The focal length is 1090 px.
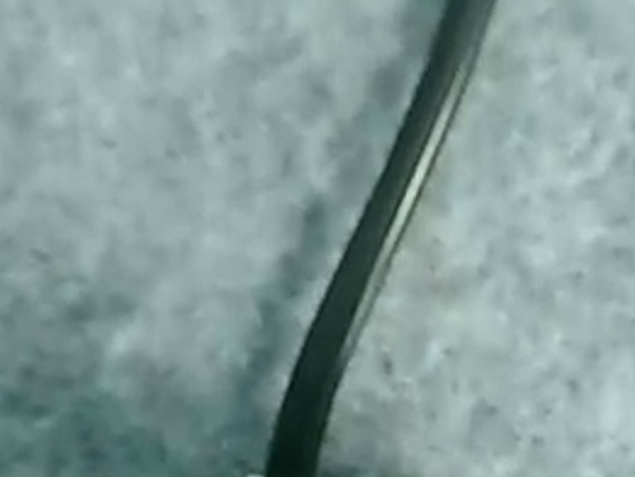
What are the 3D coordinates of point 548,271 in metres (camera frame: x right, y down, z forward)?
(0.024, 0.004, 0.116)

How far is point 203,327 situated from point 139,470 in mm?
18

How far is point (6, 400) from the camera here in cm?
11.8

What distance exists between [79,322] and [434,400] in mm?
39

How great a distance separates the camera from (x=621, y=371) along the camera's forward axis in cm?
11.9

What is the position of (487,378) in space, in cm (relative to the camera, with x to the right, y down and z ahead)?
(1.9, 1.5, 11.9)

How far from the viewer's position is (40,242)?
0.374 feet

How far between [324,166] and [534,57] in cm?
2.3

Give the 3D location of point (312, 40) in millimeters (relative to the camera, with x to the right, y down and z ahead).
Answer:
(0, -19, 109)

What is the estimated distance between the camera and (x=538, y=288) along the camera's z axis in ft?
0.383

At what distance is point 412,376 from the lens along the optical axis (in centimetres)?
11.9

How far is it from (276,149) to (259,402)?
0.090 feet

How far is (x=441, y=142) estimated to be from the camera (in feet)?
0.361

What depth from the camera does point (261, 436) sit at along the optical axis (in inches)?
4.65

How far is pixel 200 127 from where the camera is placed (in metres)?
0.111

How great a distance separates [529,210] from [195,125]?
35 millimetres

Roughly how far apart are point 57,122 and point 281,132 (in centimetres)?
2.3

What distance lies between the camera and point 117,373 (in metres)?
0.117
